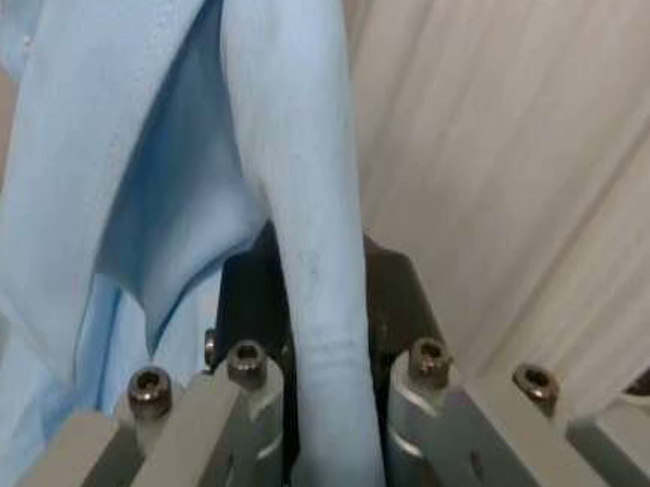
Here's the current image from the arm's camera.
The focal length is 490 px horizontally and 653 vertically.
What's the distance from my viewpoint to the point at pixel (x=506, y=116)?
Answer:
58.3 centimetres.
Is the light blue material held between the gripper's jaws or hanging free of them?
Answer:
Held between the jaws
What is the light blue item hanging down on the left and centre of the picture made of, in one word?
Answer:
Fabric
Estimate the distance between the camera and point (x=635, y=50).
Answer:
48.4 centimetres.
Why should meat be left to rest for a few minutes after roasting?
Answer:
Resting lets the juices settle back through the meat, so less runs out when it is cut.
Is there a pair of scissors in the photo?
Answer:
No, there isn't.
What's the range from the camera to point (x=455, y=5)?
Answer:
60.9 centimetres.
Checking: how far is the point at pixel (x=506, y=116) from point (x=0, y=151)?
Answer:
64.7 centimetres.
